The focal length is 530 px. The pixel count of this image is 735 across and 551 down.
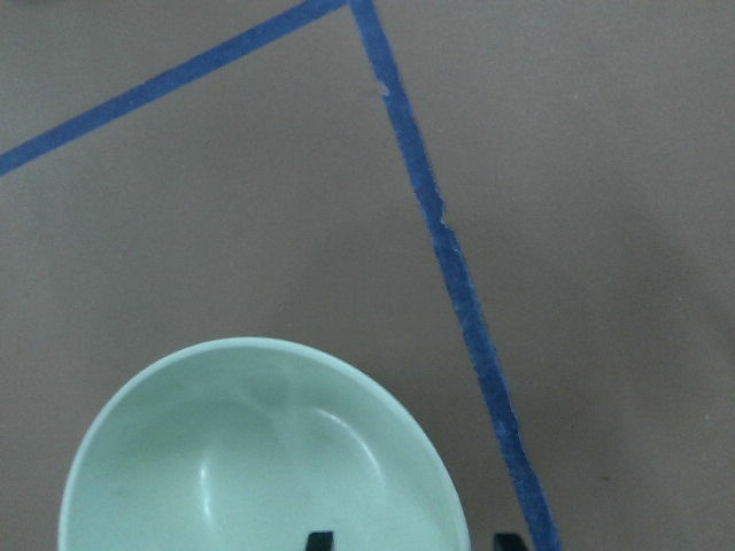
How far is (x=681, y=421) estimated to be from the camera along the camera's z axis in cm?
18.5

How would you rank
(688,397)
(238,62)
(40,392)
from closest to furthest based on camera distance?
(688,397)
(238,62)
(40,392)

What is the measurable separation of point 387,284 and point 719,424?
12.6cm

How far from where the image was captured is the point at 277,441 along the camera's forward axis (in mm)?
211

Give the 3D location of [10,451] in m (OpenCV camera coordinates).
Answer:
(-0.175, 0.087, 0.258)

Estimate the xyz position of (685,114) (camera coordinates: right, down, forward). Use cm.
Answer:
(11.1, -5.6, 18.7)

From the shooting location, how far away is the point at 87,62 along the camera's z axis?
251 mm

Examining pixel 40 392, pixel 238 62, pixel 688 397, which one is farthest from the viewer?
pixel 40 392

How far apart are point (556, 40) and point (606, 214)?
0.222 feet

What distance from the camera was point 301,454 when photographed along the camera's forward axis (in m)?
0.209

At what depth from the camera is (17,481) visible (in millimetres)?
256

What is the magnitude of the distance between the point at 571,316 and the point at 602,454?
50mm

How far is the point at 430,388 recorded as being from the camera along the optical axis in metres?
0.207

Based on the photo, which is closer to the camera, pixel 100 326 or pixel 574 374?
pixel 574 374

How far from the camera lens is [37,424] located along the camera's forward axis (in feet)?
0.833

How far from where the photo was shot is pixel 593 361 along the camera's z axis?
19.2cm

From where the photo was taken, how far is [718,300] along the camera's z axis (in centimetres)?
18.3

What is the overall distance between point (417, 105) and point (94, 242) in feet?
0.527

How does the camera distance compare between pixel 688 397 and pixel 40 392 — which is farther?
pixel 40 392

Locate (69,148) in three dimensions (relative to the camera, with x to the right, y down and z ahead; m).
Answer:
(-0.143, -0.060, 0.253)

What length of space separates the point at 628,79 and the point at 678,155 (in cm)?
3.3

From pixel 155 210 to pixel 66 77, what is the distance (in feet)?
0.273
